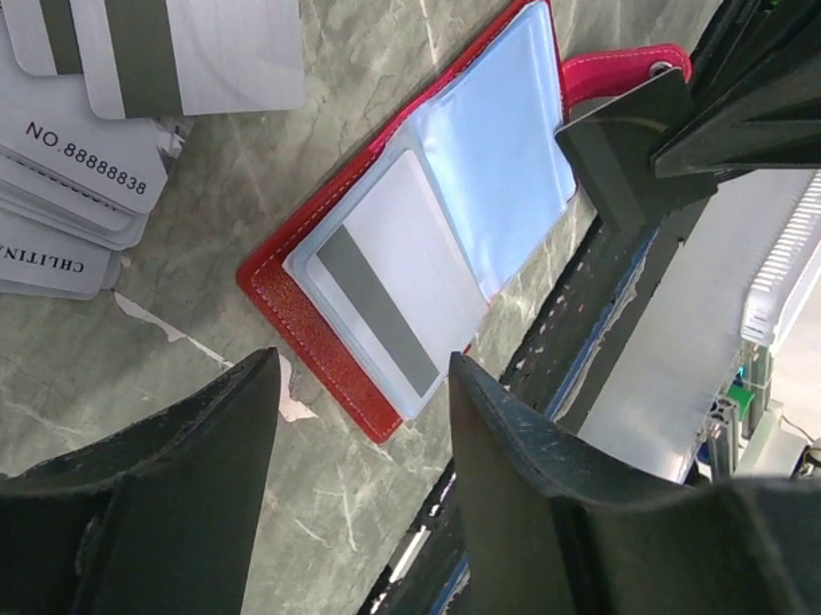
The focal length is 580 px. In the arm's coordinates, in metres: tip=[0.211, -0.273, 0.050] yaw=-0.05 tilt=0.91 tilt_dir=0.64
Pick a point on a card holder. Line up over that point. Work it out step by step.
Card holder: at (268, 283)
Where the gripper would land: (277, 321)
Offset right in the picture ≈ -0.003 m
Offset up in the picture ≈ 0.013 m
Picture right, in the arm's axes = (cos(yaw), sin(yaw)) = (cos(-0.05), sin(-0.05)) = (0.999, -0.050)
Picture up, in the arm's axes = (-sin(yaw), cos(yaw)) = (0.050, 0.999)
Move = offset right × picture right + offset up × picture up = -0.003 × (0.999, -0.050) + 0.013 × (0.050, 0.999) = (-0.002, 0.013) m
Target = tip + move = (0.211, -0.273) + (-0.002, 0.013) = (0.209, -0.260) m
Distance to move = √((-0.002)² + 0.013²) = 0.013 m
Lined up before the move (within 0.02 m)? 0.013 < 0.02, so yes
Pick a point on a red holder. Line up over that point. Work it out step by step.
Red holder: at (599, 75)
Where the gripper would land: (277, 321)
Offset right in the picture ≈ 0.162 m
Offset up in the picture ≈ 0.072 m
Picture right, in the arm's axes = (cos(yaw), sin(yaw)) = (cos(-0.05), sin(-0.05)) = (0.999, -0.050)
Picture up, in the arm's axes = (-sin(yaw), cos(yaw)) = (0.050, 0.999)
Move = offset right × picture right + offset up × picture up = 0.162 × (0.999, -0.050) + 0.072 × (0.050, 0.999) = (0.165, 0.064) m
Target = tip + move = (0.211, -0.273) + (0.165, 0.064) = (0.376, -0.209) m
Distance to move = √(0.165² + 0.064²) = 0.177 m
Lined up before the move (within 0.02 m)? 0.177 ≥ 0.02, so no
